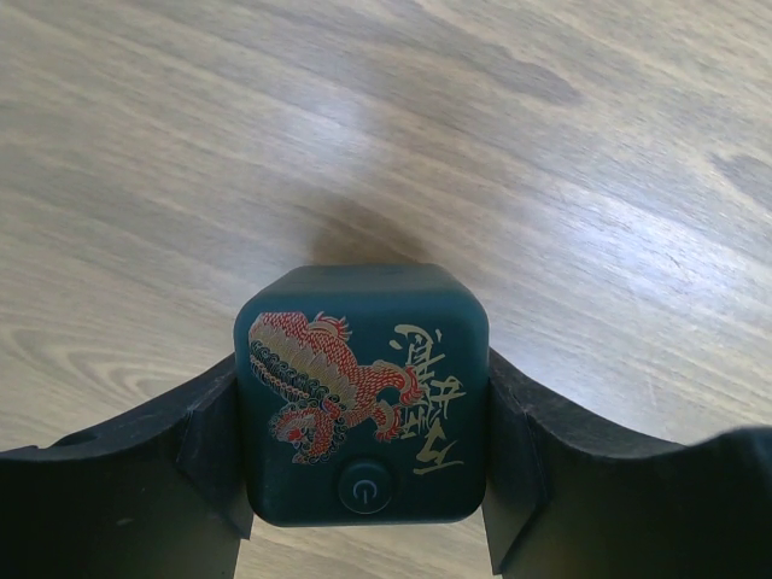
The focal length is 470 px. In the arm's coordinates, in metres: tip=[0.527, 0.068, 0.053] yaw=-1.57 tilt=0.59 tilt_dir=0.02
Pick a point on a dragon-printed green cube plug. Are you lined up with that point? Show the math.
Dragon-printed green cube plug: pixel (363, 358)
Where the gripper would land: (370, 347)
Error right in the picture ≈ 0.001 m
Error up in the picture ≈ 0.018 m (measured in the arm's xy plane; from this camera angle, the point appears below the landing spot)
Picture right, in the arm's axes = (cos(yaw), sin(yaw)) = (cos(-1.57), sin(-1.57)) = (0.001, -1.000)
Picture up, in the arm's axes = (-sin(yaw), cos(yaw)) = (1.000, 0.001)
Move = error right * picture right + error up * picture up = 0.001 * (0.001, -1.000) + 0.018 * (1.000, 0.001) = (0.018, -0.001) m
New position = tip + move = (0.527, 0.068) + (0.018, -0.001) = (0.545, 0.067) m
Length of the move = sqrt(0.018^2 + (-0.001)^2) = 0.018 m
Lined up (within 0.02 m)? 0.018 < 0.02, so yes
